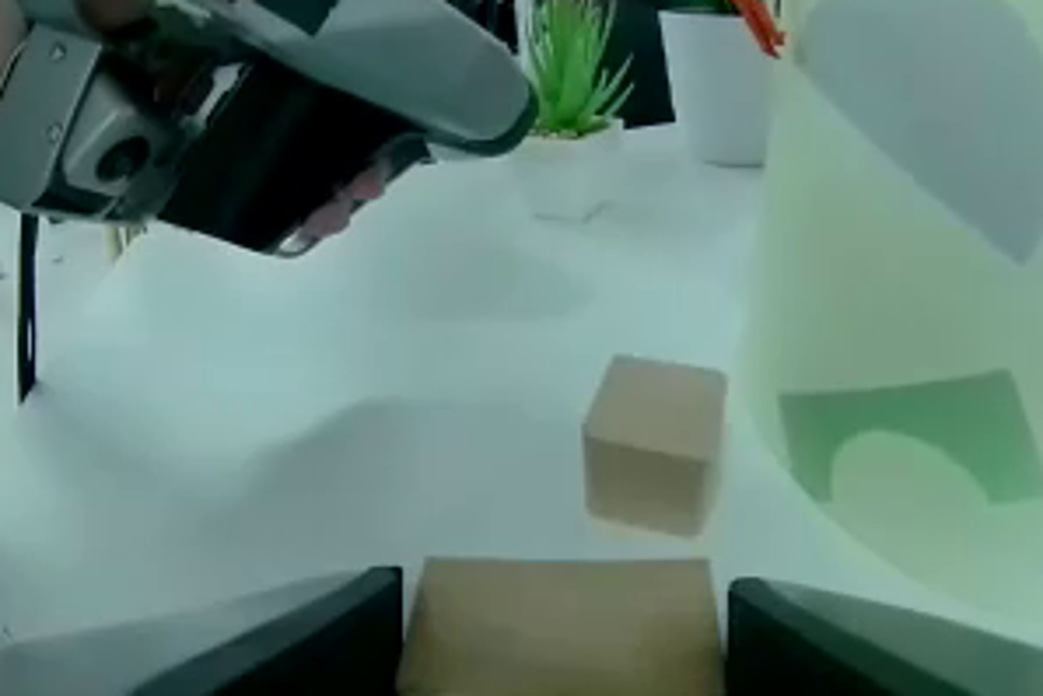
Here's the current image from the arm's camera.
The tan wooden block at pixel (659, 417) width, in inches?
1.1 inches
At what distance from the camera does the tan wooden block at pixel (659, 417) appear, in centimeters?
Close to 11.6 centimeters.
